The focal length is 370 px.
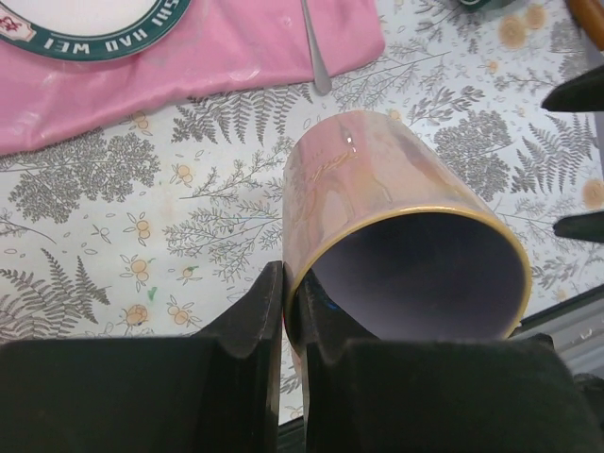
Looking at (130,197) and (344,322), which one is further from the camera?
(130,197)

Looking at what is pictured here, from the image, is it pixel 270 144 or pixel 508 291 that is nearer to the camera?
pixel 508 291

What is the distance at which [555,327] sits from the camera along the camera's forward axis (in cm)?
47.7

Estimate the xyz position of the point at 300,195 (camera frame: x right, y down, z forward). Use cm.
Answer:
(0.2, -1.4, 15.3)

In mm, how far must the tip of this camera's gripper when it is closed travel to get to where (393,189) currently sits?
54

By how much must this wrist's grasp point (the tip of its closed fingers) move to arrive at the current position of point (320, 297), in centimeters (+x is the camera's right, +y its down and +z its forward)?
(0.9, 0.2, -4.3)

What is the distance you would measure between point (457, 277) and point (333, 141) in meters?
0.083

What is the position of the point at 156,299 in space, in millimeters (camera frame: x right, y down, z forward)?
(-126, 63, 336)

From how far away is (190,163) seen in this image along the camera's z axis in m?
0.339

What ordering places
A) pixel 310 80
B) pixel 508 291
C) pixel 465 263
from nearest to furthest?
pixel 508 291 < pixel 465 263 < pixel 310 80

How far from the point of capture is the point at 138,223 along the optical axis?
32.8cm

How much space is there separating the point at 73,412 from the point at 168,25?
343 mm

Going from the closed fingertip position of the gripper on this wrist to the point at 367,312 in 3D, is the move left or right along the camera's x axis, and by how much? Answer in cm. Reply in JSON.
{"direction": "right", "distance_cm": 3.7}

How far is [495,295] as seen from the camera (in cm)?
14.0

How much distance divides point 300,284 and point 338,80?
12.14 inches

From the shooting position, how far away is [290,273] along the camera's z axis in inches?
4.92

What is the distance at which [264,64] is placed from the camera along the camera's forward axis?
341mm

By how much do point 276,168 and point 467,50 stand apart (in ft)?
0.872

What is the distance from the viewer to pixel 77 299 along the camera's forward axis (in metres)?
0.317

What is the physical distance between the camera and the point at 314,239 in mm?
121

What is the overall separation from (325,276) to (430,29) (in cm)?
34.1

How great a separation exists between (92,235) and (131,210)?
0.127ft

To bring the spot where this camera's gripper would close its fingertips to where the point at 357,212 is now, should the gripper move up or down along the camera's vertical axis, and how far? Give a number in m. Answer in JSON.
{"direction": "up", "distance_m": 0.023}

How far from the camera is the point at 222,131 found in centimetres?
34.6

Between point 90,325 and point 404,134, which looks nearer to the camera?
point 404,134

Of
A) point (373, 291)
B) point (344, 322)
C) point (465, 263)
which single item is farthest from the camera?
point (373, 291)

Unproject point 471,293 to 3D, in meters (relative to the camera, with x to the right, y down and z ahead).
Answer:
(0.073, 0.026, 0.152)
